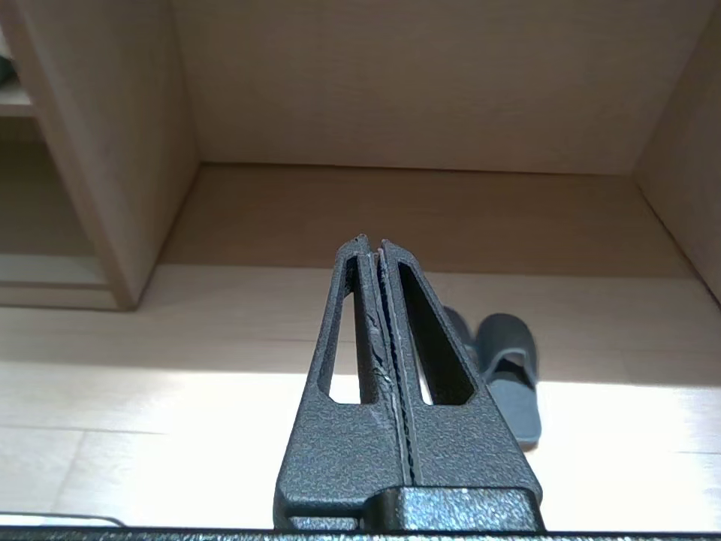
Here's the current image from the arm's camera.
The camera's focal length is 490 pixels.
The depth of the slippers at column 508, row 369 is 85 cm.
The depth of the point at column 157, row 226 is 102 cm.
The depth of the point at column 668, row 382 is 88 cm.
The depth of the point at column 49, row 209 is 104 cm.
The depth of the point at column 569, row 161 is 130 cm.
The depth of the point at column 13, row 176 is 112 cm.
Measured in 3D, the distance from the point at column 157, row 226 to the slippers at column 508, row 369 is 76 cm.
